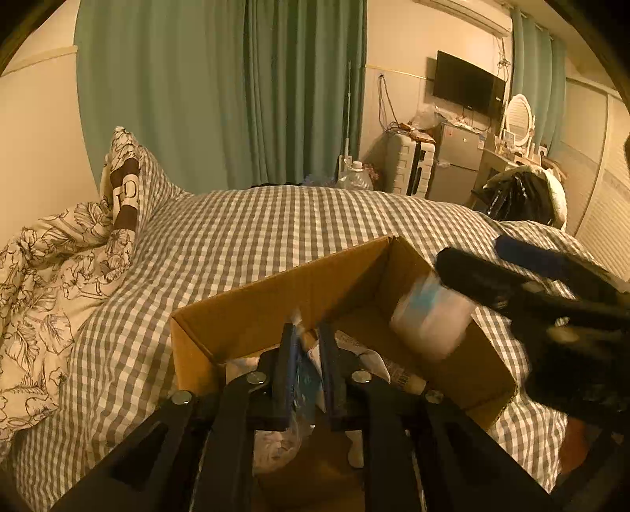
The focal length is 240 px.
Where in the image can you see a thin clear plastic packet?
(303, 378)

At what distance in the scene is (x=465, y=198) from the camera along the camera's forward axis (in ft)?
5.227

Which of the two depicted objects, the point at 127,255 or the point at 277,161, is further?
the point at 277,161

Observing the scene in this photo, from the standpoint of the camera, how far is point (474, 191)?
127.5 cm

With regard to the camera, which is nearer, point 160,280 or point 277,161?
point 160,280

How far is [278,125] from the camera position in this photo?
1788mm

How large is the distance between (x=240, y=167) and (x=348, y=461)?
1918mm

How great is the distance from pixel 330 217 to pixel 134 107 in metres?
0.803

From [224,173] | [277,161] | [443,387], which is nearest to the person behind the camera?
[443,387]

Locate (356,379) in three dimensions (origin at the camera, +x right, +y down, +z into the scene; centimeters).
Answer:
(1.7, 3.8, 7.5)

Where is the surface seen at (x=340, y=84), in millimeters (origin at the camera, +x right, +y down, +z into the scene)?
(287, -1496, 1544)

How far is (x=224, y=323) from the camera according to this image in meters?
0.195

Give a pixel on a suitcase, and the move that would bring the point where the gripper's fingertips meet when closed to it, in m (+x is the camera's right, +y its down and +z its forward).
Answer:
(409, 165), offset (0.731, -0.758, 1.350)

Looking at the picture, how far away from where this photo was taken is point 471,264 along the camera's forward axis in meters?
0.085

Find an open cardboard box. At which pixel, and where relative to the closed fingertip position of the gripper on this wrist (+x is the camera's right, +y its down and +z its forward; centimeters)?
[244, 311], offset (-5.1, 0.1, 6.5)

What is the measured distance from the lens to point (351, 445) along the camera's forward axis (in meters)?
0.182

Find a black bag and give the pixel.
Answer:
(516,197)

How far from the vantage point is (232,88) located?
1.275 meters

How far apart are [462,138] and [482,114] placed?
0.613 meters

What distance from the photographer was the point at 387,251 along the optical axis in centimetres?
23.7

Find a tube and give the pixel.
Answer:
(393,370)

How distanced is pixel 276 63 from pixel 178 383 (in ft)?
7.104

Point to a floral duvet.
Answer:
[43, 299]
